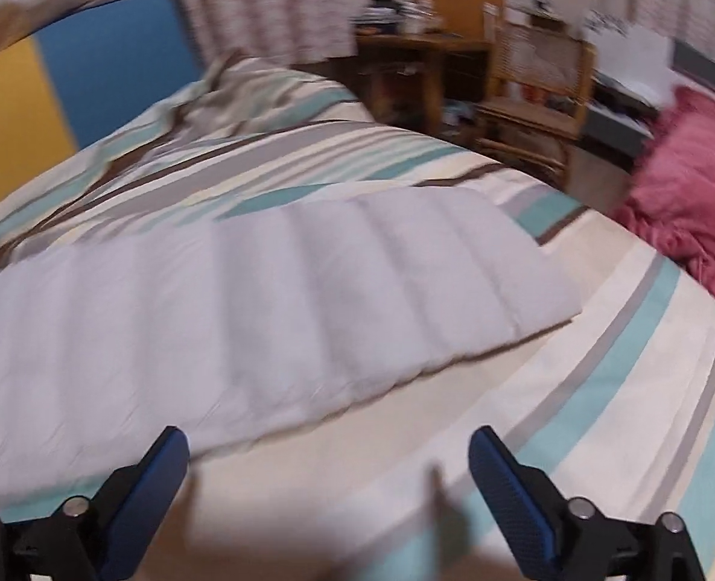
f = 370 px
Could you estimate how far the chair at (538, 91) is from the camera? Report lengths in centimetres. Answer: Depth: 135.0 cm.
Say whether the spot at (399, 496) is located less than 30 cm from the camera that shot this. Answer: yes
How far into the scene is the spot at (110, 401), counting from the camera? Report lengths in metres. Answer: Maybe 0.156 m.
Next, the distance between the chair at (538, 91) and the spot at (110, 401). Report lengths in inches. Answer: Close to 70.8 in.
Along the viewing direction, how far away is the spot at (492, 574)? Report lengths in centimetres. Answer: Estimated at 10.7 cm.
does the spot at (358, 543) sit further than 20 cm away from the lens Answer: no
